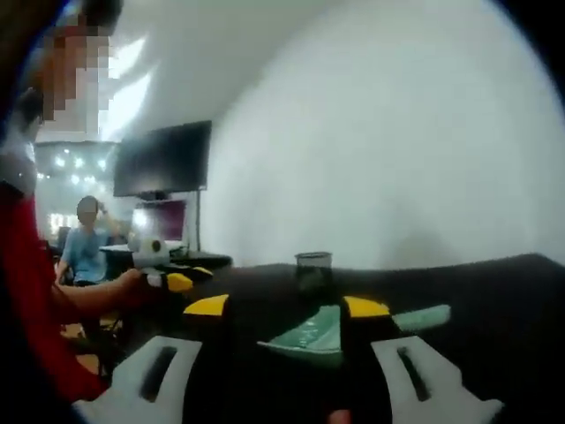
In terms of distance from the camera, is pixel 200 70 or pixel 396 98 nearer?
pixel 396 98

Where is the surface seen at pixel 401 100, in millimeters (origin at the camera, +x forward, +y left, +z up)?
(476, -420, 408)

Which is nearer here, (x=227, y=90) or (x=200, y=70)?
(x=200, y=70)

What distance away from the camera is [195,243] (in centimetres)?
236.1

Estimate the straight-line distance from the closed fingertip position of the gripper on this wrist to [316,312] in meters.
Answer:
0.20

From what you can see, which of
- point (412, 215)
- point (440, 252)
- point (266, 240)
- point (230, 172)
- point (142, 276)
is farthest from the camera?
point (230, 172)

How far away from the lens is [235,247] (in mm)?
1407

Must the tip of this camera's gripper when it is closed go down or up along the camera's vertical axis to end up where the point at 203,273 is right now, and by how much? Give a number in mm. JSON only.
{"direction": "down", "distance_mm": 58}

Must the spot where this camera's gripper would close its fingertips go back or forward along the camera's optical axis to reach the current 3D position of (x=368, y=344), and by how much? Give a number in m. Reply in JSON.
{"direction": "back", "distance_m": 0.072}

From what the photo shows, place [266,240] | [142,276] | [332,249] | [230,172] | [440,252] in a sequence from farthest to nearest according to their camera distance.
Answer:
[230,172] > [266,240] > [332,249] > [440,252] > [142,276]

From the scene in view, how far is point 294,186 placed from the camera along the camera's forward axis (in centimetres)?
90.5

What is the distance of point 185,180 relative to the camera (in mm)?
799

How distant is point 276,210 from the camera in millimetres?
1007

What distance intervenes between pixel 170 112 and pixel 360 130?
2.15m

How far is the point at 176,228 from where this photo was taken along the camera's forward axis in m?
0.79

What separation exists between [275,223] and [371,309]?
0.94 metres

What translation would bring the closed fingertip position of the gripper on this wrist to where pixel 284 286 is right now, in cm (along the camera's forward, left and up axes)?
(36.5, 0.9, -14.6)

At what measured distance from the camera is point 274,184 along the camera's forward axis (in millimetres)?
1032

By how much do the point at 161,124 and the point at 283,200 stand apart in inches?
82.93

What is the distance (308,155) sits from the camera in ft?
2.73

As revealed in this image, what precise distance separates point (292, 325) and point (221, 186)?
157.7 cm

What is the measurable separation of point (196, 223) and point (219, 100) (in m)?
1.60

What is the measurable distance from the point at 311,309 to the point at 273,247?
0.74 m

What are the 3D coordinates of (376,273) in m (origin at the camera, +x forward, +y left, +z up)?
(0.519, -0.294, -0.187)

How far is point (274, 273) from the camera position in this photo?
0.72 m

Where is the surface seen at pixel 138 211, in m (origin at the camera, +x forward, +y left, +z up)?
(0.785, 0.789, 0.015)

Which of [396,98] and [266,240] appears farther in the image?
[266,240]
